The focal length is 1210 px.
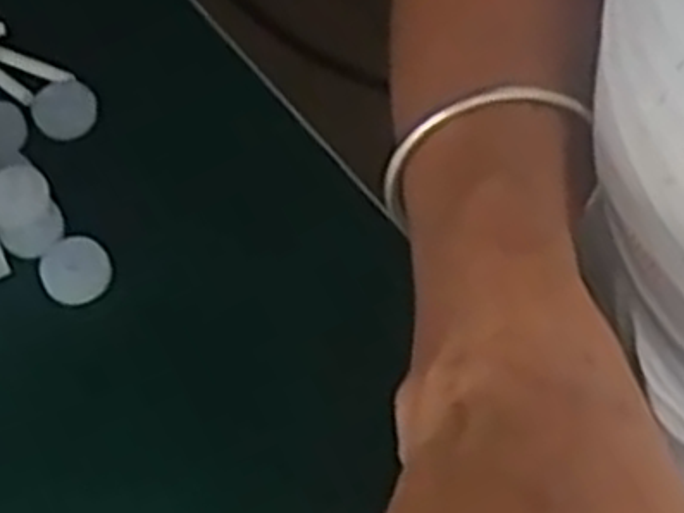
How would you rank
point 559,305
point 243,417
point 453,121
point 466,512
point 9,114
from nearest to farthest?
point 466,512
point 559,305
point 453,121
point 9,114
point 243,417

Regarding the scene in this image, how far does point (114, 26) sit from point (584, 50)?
23.1 centimetres

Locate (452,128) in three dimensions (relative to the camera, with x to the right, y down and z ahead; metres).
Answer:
(0.029, -0.034, 0.318)

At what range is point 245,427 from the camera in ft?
1.58

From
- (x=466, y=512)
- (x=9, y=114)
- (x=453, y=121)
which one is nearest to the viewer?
(x=466, y=512)

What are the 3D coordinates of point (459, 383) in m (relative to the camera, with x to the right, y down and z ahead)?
(0.024, 0.026, 0.249)

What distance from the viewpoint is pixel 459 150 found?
0.31 metres

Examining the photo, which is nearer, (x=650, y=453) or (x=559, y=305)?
(x=650, y=453)

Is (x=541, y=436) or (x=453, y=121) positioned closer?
(x=541, y=436)

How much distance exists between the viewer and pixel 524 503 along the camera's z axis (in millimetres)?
205

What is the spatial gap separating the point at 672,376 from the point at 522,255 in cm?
8.2

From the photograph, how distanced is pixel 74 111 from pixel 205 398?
13.0 cm

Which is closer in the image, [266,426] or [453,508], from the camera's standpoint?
[453,508]

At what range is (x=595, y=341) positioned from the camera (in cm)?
23.9

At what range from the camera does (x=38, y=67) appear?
42.0 cm

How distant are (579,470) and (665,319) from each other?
0.09 m

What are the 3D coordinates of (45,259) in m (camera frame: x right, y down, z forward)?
(-0.091, 0.001, 0.373)

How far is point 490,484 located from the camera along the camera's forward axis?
21.4 centimetres

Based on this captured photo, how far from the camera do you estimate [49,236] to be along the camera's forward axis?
385 mm

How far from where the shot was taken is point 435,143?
12.59 inches

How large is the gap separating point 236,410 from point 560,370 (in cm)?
26.2

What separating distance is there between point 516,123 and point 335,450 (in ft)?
0.73

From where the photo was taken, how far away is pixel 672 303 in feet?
0.94
